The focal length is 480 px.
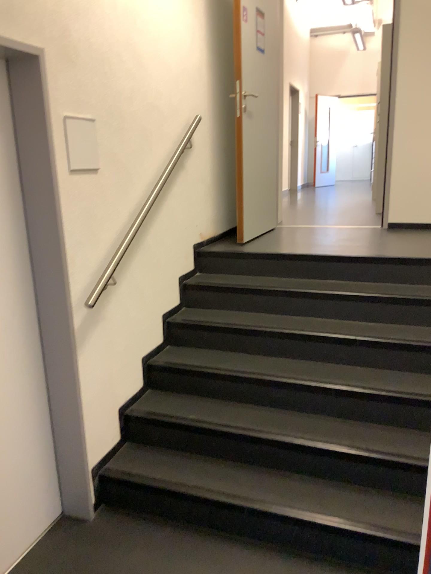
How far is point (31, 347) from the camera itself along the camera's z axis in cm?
202

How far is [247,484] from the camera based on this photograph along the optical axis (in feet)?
7.09

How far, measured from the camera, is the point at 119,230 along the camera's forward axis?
7.82ft

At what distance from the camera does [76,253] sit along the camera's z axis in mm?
2076

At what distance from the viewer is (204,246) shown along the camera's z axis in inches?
137

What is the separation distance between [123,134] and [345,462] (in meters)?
1.87

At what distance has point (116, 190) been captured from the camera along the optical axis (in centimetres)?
234

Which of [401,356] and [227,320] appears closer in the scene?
[401,356]

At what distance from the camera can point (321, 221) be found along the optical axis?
4.17 metres

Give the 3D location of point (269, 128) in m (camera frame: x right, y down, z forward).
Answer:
(0.41, -1.14, 3.55)

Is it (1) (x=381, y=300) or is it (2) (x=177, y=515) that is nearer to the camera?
(2) (x=177, y=515)

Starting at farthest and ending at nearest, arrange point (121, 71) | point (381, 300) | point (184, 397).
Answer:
1. point (381, 300)
2. point (184, 397)
3. point (121, 71)

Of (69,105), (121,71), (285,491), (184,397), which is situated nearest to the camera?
(69,105)

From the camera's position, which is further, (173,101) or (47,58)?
(173,101)

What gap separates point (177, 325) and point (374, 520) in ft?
4.86

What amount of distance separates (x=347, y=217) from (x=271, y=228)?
0.95m

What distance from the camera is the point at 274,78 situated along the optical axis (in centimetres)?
356

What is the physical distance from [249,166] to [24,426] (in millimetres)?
2348

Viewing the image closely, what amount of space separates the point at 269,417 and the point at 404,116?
2686mm

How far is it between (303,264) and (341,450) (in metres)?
1.33

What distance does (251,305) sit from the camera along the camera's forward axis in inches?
116

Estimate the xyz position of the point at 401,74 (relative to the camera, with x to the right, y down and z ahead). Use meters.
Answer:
(1.44, -1.59, 3.69)

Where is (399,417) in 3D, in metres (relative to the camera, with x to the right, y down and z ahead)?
(0.87, 0.64, 2.26)
